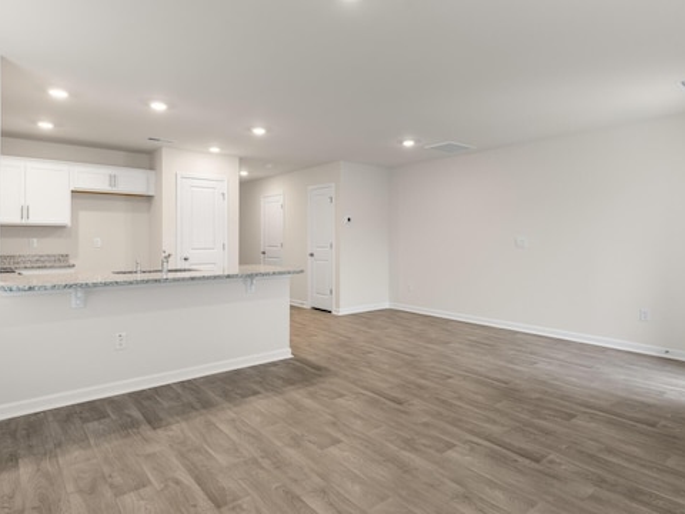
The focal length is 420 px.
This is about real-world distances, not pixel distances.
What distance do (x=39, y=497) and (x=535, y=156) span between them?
5801mm

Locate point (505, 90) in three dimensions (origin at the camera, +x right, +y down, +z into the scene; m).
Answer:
(1.39, -1.42, 3.56)

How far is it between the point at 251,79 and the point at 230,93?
0.41m

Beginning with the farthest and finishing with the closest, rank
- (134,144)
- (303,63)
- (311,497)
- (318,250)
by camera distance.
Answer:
(318,250) > (134,144) > (303,63) > (311,497)

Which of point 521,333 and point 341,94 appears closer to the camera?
point 341,94

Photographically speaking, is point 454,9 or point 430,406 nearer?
point 454,9

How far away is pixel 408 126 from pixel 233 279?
2541mm

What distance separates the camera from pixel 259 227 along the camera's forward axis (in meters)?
8.71

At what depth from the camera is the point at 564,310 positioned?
5.22 meters

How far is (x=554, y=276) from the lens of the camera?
531cm

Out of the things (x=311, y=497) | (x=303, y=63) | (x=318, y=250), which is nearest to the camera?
(x=311, y=497)

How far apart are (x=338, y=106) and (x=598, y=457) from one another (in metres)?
3.37

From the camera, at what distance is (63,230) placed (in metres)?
5.38

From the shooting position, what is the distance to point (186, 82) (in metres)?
3.36

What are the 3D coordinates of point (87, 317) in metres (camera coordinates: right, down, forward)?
(-1.96, 0.47, 3.20)

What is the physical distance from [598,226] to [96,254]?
6.37 meters

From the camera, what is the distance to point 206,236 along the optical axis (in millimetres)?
5955

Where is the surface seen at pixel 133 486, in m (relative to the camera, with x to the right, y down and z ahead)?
(-1.05, 1.15, 2.09)

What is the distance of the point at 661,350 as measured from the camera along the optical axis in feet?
14.7

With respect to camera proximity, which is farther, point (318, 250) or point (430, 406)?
point (318, 250)

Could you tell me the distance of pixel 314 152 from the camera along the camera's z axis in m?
6.04

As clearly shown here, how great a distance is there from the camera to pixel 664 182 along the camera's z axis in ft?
14.5

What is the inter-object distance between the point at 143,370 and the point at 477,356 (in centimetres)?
325
